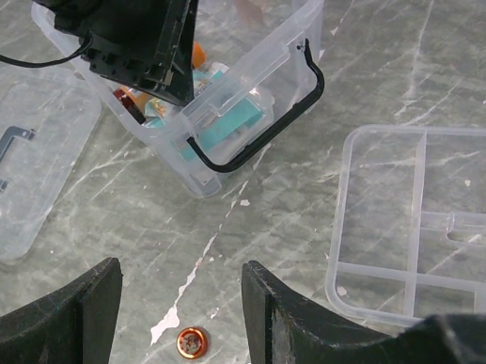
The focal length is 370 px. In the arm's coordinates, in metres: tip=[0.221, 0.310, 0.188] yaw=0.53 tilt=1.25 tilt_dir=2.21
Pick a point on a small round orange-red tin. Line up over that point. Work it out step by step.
Small round orange-red tin: at (192, 342)
Spot straight below the gripper: (259, 312)
Offset right in the image ~ -0.056 m
Offset up in the image ~ -0.024 m
Image right, in the arm's axes = (cos(yaw), sin(yaw)) = (cos(0.53), sin(0.53)) = (0.863, 0.506)
Image up, in the arm's axes = (-sin(yaw), cos(yaw)) = (-0.506, 0.863)
Move = offset right * image right + offset up * image up = -0.056 * (0.863, 0.506) + (-0.024) * (-0.506, 0.863) = (-0.036, -0.049) m
New position = tip + move = (0.221, 0.310) + (-0.036, -0.049) = (0.185, 0.261) m
Distance to move = sqrt((-0.036)**2 + (-0.049)**2) = 0.061 m
Lined up to begin with (within 0.02 m)? 0.061 >= 0.02, so no
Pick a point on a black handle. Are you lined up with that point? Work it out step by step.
Black handle: at (273, 126)
Spot straight below the gripper: (259, 312)
Offset right in the image ~ 0.031 m
Offset up in the image ~ 0.126 m
Image right, in the arm's axes = (cos(yaw), sin(yaw)) = (cos(0.53), sin(0.53)) = (0.863, 0.506)
Image up, in the arm's axes = (-sin(yaw), cos(yaw)) = (-0.506, 0.863)
Move = offset right * image right + offset up * image up = 0.031 * (0.863, 0.506) + 0.126 * (-0.506, 0.863) = (-0.037, 0.124) m
New position = tip + move = (0.221, 0.310) + (-0.037, 0.124) = (0.184, 0.434) m
Distance to move = sqrt((-0.037)**2 + 0.124**2) = 0.129 m
Lined up (within 0.02 m)? 0.129 >= 0.02, so no
